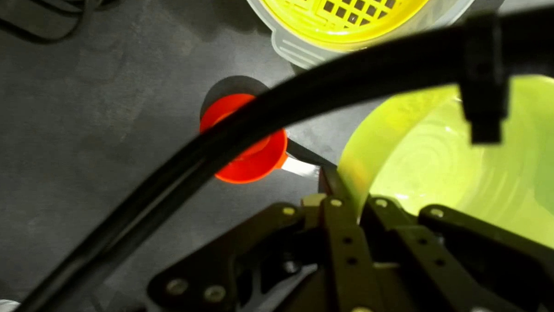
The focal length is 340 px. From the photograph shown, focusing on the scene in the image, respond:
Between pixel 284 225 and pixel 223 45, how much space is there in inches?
8.67

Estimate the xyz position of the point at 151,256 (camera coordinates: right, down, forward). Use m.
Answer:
(-0.142, 0.114, 0.384)

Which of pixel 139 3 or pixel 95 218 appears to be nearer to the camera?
pixel 139 3

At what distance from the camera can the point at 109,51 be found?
11.37 inches

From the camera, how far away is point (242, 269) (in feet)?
0.314

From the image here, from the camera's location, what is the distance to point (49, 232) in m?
0.365

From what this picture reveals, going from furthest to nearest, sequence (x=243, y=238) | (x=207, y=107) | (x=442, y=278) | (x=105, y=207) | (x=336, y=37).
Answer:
(x=105, y=207) > (x=207, y=107) > (x=336, y=37) > (x=243, y=238) > (x=442, y=278)

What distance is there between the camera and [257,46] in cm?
29.3

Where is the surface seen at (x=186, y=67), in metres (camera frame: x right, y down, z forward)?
(-0.079, -0.078, 0.297)

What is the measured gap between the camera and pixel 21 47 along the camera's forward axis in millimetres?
284

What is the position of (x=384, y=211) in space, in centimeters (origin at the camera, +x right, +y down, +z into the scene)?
(3.9, 2.0, 12.3)

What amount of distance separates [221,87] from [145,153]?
0.100m

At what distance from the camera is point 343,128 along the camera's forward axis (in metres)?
0.329

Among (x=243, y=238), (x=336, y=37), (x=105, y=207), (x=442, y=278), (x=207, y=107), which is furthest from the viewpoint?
(x=105, y=207)

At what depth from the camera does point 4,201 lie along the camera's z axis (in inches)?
13.63

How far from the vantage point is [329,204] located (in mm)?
127

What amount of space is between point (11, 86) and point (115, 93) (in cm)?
8.7

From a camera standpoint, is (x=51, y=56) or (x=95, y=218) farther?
(x=95, y=218)

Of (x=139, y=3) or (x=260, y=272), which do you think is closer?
(x=260, y=272)

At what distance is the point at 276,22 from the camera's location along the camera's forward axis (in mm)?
223

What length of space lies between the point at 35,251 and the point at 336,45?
0.381 m

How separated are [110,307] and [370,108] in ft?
1.253

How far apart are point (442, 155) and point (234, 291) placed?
14.7cm
